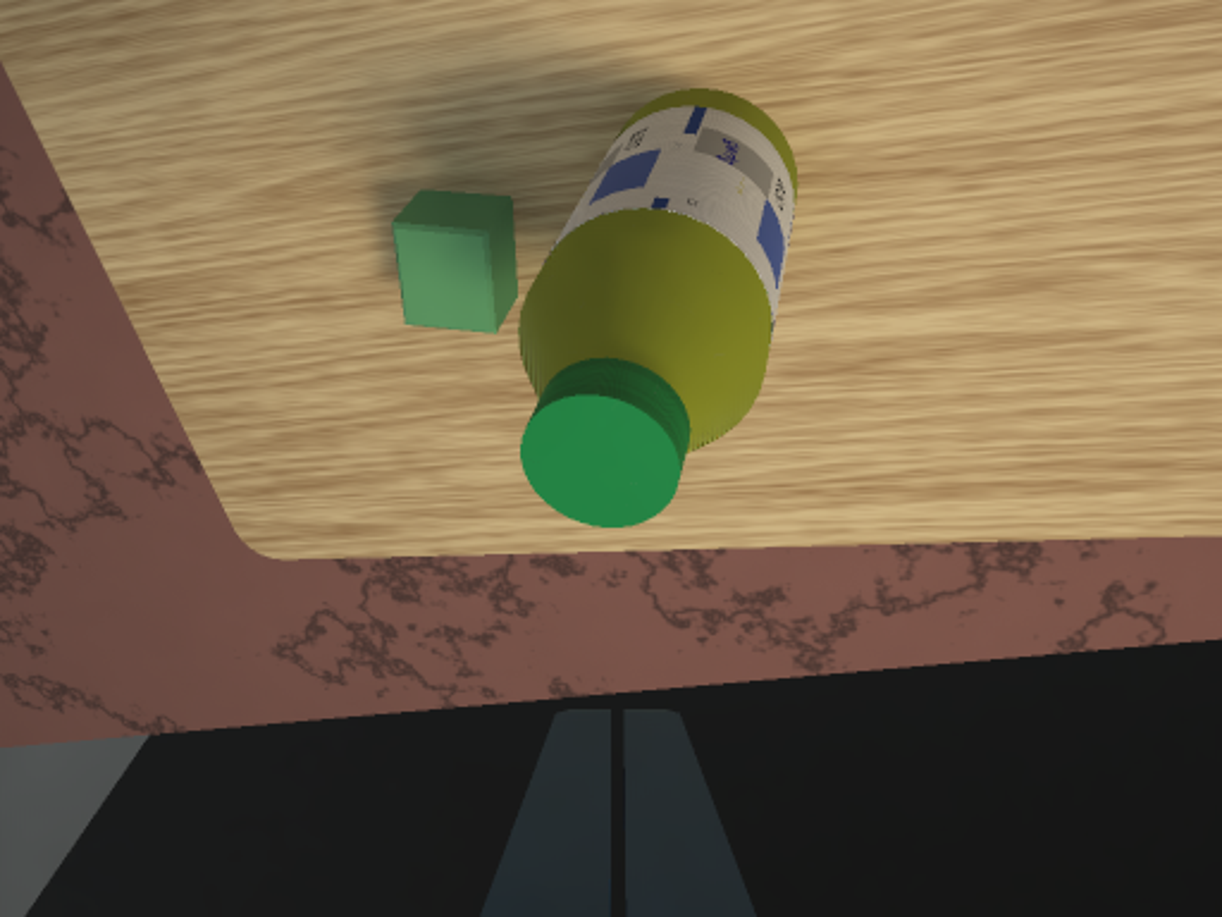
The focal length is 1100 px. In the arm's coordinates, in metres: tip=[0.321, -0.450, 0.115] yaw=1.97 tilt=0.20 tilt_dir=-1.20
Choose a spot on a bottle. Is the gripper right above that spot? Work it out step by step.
Bottle: pixel (657, 306)
Spot straight below the gripper: (779, 97)
Error right in the image ≈ -0.015 m
Error up in the image ≈ -0.007 m
Image right, in the arm's axes = (cos(yaw), sin(yaw)) = (cos(1.97), sin(1.97)) = (-0.389, 0.921)
Image up, in the arm's axes = (-sin(yaw), cos(yaw)) = (-0.921, -0.389)
Move = error right × image right + error up × image up = -0.015 × (-0.389, 0.921) + (-0.007) × (-0.921, -0.389) = (0.012, -0.011) m
Target = tip + move = (0.321, -0.450) + (0.012, -0.011) = (0.333, -0.461) m
Length of the move = √(0.012² + (-0.011)²) = 0.016 m
Lined up (within 0.02 m)? 0.016 < 0.02, so yes
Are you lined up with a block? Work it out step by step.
Block: pixel (457, 261)
Spot straight below the gripper: (779, 97)
Error right in the image ≈ -0.085 m
Error up in the image ≈ -0.041 m
Image right, in the arm's axes = (cos(yaw), sin(yaw)) = (cos(1.97), sin(1.97)) = (-0.389, 0.921)
Image up, in the arm's axes = (-sin(yaw), cos(yaw)) = (-0.921, -0.389)
Move = error right × image right + error up × image up = -0.085 × (-0.389, 0.921) + (-0.041) × (-0.921, -0.389) = (0.071, -0.062) m
Target = tip + move = (0.321, -0.450) + (0.071, -0.062) = (0.392, -0.512) m
Length of the move = √(0.071² + (-0.062)²) = 0.094 m
Lined up (within 0.02 m)? 0.094 ≥ 0.02, so no
